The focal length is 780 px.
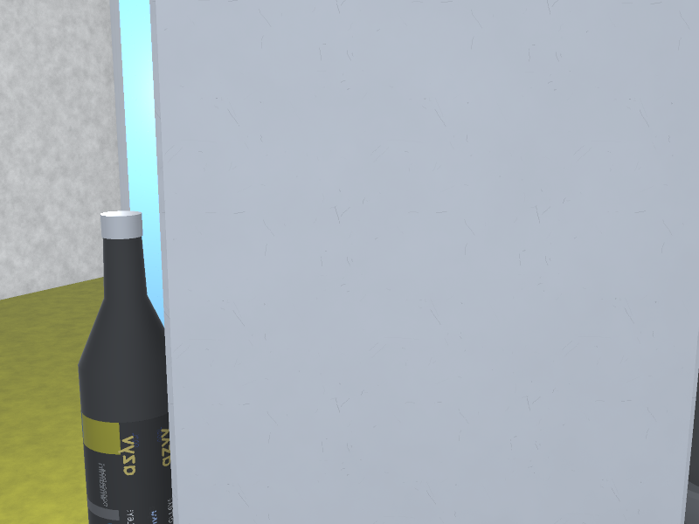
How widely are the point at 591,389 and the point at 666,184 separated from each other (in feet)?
0.50

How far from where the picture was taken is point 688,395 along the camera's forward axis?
1.846 ft

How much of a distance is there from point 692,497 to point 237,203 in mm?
500

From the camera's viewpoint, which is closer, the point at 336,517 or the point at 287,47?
the point at 287,47

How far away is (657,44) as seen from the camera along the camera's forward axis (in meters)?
0.51

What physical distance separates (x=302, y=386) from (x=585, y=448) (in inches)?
8.28

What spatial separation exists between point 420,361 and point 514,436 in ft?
0.29

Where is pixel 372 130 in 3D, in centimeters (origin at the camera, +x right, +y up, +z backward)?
(1.5, 8.7, -51.9)

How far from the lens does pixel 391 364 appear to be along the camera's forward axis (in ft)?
1.81

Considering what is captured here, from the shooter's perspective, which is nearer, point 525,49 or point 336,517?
point 525,49

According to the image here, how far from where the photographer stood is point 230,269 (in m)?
0.53

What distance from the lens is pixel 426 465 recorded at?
567mm

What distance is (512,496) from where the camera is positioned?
22.61 inches

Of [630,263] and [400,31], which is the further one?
[630,263]

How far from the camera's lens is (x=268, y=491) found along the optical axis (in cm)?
56.8

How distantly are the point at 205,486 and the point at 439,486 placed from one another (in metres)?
0.17

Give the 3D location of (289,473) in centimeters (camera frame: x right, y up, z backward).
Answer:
(-4.3, -15.3, -56.5)

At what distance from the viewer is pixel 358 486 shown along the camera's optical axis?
1.867ft

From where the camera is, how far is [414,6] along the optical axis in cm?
50.4

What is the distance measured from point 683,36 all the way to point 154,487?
49.5 centimetres

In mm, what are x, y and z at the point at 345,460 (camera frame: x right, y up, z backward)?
(-3, -143, -565)
